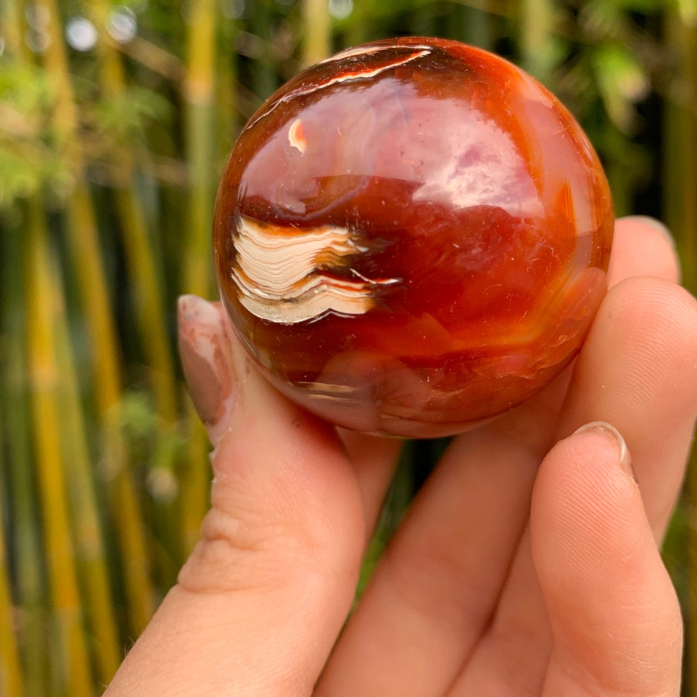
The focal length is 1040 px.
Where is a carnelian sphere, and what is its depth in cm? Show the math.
Location: (412, 236)
Edge pixels: (266, 372), (556, 99)
Size in the image = √((556 - 266)² + (372 - 99)²) = 398 px
True size ≈ 5.0 cm
Distance = focal length · true size / size in the image = 1040 · 5.0 / 398 = 13.1 cm
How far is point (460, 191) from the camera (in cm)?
12.6
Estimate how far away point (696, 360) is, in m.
0.146
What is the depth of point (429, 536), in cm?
17.7
